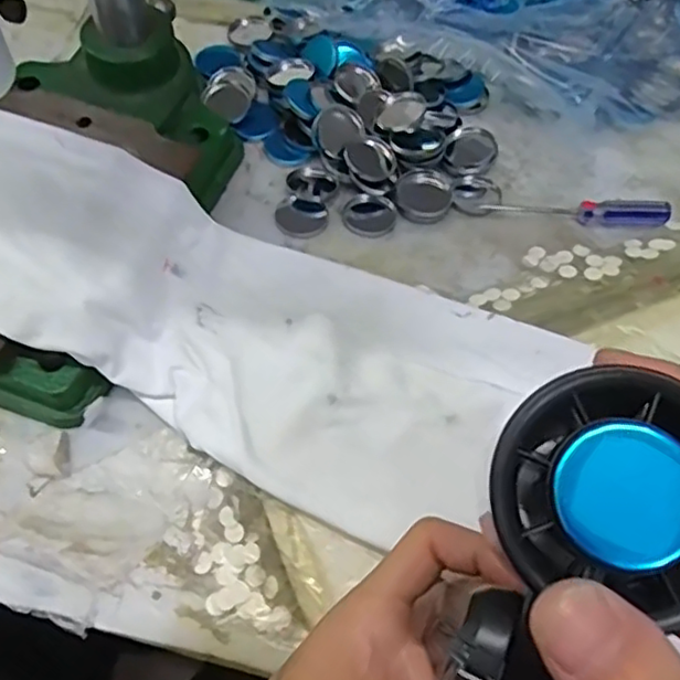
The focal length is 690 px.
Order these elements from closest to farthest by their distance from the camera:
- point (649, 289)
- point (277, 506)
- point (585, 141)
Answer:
point (277, 506)
point (649, 289)
point (585, 141)

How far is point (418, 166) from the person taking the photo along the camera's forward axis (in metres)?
0.418

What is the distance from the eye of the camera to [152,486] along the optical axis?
332 millimetres

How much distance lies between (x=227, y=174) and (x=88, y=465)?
196mm

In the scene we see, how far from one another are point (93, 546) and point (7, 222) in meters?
0.166

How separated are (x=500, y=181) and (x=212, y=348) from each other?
20.8 centimetres

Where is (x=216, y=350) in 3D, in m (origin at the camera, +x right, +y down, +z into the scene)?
(-0.063, 0.005, 0.352)

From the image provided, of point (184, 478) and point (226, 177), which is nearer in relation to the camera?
point (184, 478)

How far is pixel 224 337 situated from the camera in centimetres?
35.9

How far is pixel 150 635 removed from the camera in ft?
0.997

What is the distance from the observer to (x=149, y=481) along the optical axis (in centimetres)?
33.3

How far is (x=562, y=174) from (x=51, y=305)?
0.307m

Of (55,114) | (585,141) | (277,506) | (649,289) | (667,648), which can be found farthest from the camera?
(585,141)

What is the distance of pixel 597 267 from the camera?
1.232 ft

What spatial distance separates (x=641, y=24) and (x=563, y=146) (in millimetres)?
136

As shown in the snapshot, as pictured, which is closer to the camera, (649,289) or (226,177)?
(649,289)

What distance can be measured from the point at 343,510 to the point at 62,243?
19.1 cm

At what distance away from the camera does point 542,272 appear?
0.378m

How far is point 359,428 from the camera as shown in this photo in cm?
32.1

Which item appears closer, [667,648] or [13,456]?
[667,648]

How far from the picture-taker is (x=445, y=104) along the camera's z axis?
17.88 inches

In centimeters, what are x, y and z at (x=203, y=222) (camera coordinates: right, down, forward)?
(-7.8, -6.7, 39.1)

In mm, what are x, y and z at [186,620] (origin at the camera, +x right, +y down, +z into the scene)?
(-68, 125, 305)
